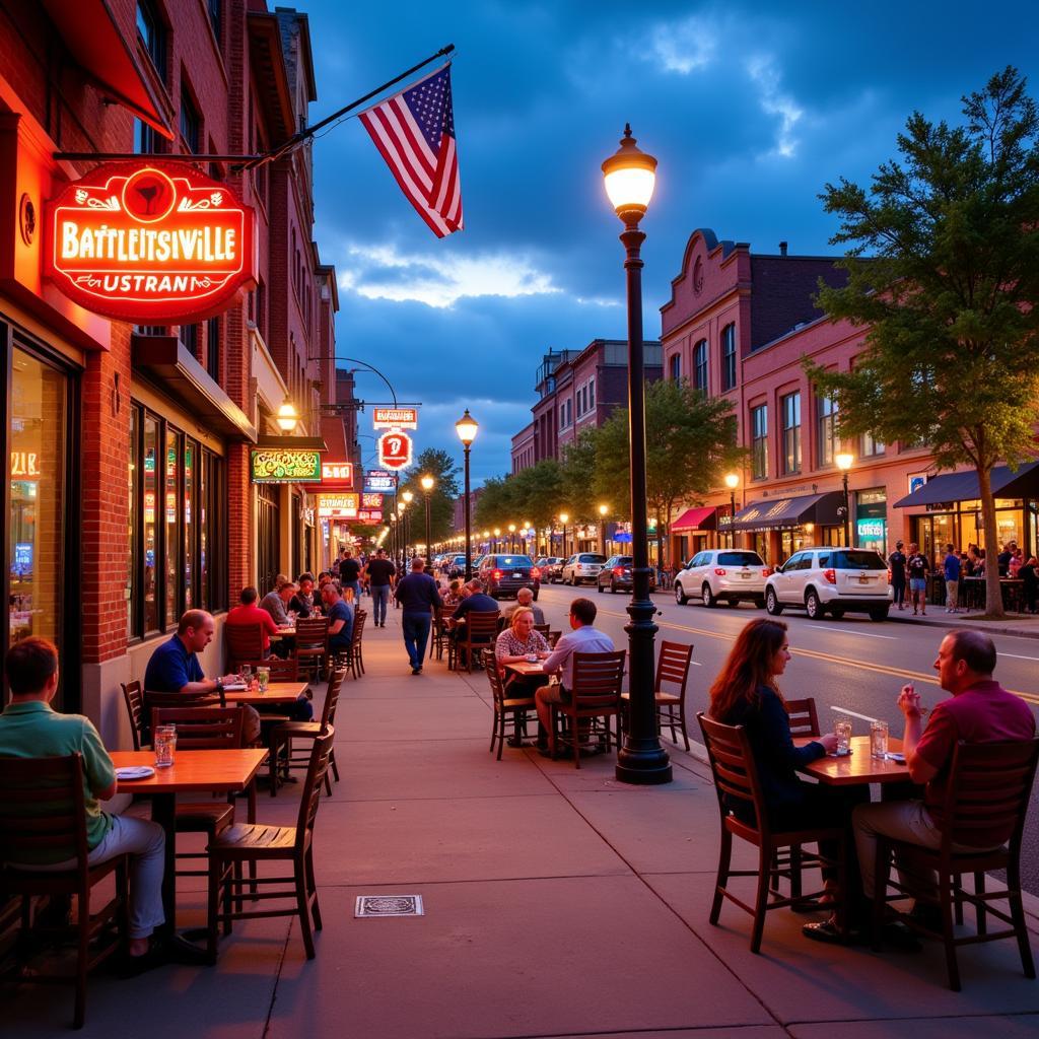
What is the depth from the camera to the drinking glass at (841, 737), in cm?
521.9
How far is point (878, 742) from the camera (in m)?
5.113
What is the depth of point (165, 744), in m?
5.047
